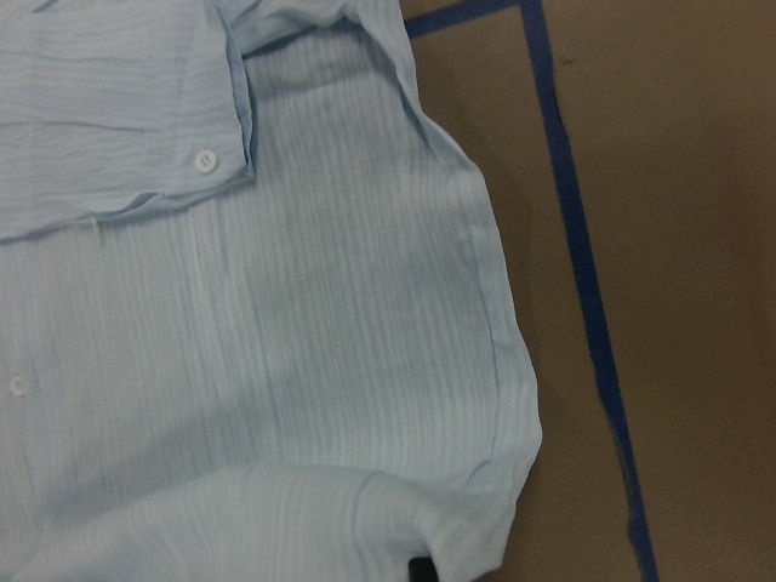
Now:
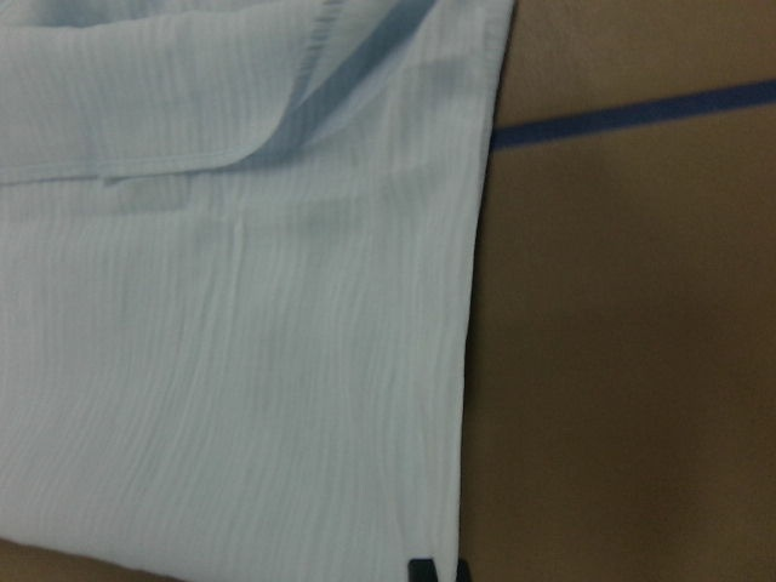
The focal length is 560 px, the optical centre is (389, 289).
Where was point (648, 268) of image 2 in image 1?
out of view
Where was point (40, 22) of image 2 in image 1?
out of view
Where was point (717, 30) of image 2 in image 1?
out of view
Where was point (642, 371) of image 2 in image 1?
out of view
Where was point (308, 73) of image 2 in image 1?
out of view
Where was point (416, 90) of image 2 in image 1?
out of view
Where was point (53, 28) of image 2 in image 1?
out of view
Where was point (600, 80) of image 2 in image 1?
out of view
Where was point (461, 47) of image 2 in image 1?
out of view
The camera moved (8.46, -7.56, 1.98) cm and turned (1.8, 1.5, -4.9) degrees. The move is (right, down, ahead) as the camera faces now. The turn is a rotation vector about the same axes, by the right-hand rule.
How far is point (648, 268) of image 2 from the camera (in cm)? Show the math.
In image 1: out of view, so can't triangulate
Depth ≈ 22.5 cm
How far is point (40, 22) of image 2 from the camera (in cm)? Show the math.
In image 1: out of view, so can't triangulate
Depth ≈ 28.7 cm
